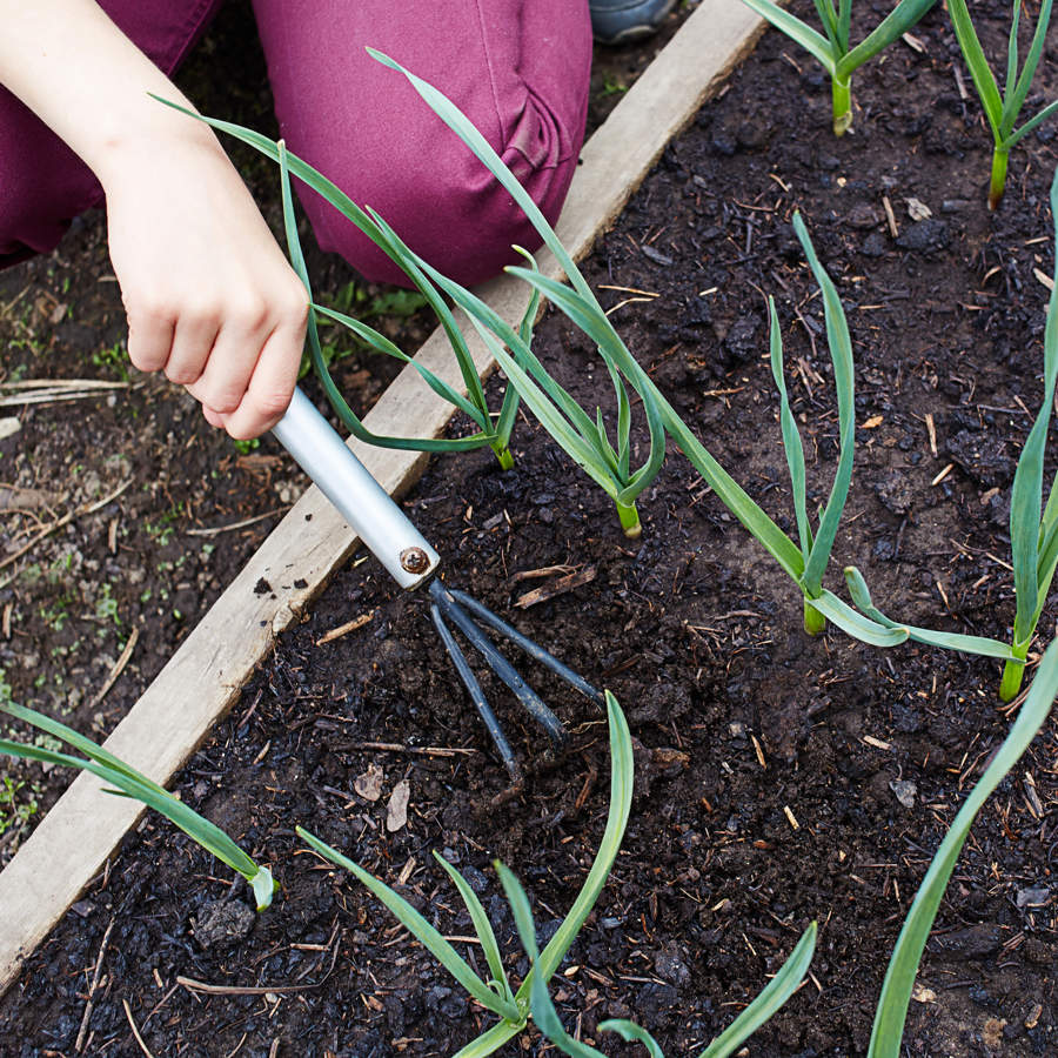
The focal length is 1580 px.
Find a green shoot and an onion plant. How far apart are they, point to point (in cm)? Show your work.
Green shoot: at (792, 435), depth ≈ 55.4 cm
Onion plant: at (650, 396), depth ≈ 55.5 cm
Offset across the image ≈ 5.1 cm
Depth offset = 55.5 − 55.4 = 0.1 cm
Total distance = √(offset across the image² + depth offset²) = √(5.1² + 0.1²) = 5.1 cm
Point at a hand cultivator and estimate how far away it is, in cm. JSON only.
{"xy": [421, 569], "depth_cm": 61.6}
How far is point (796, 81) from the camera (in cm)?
79.0
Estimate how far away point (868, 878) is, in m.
0.606
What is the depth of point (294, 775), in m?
0.665
